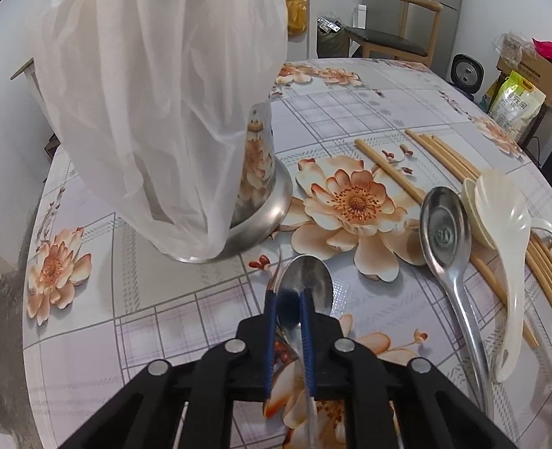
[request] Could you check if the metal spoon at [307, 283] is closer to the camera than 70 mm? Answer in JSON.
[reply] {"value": false}
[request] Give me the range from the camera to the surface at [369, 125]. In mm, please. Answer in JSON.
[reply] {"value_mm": 232}
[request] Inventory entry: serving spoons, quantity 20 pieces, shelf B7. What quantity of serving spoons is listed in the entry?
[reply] 20 pieces
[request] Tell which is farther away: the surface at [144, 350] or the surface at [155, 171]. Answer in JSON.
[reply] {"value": "surface at [144, 350]"}
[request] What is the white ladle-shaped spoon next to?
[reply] It is next to a long metal spoon and some wooden sticks.
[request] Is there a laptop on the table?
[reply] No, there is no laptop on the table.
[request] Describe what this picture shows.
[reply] A black gripper reaches over a table with a flower-patterned cover, where spoons, wooden sticks and a metal container covered by a white bag are laid out.
